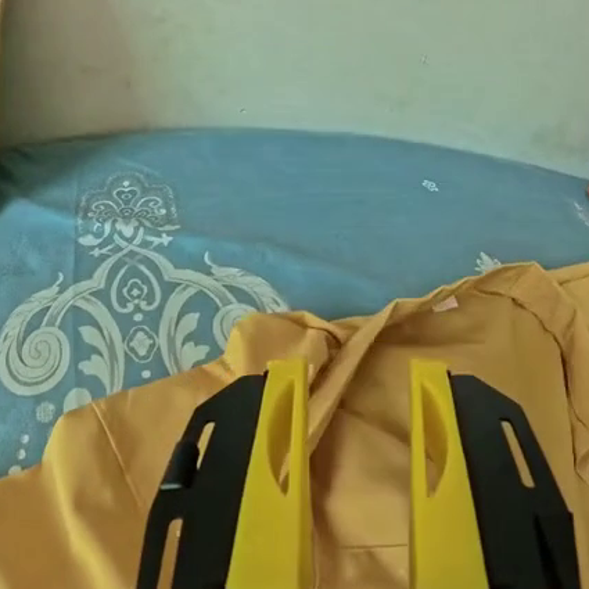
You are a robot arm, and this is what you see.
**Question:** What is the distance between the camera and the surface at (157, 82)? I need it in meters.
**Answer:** 0.490

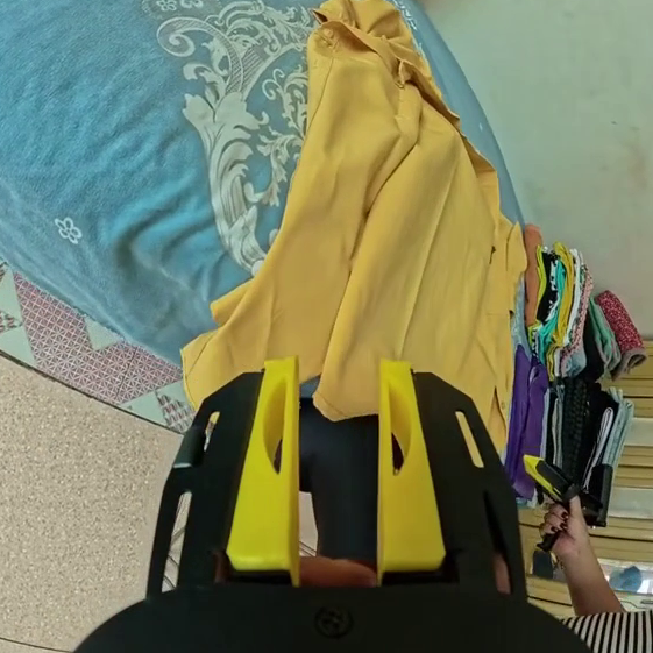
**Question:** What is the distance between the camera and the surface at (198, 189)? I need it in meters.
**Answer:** 0.206

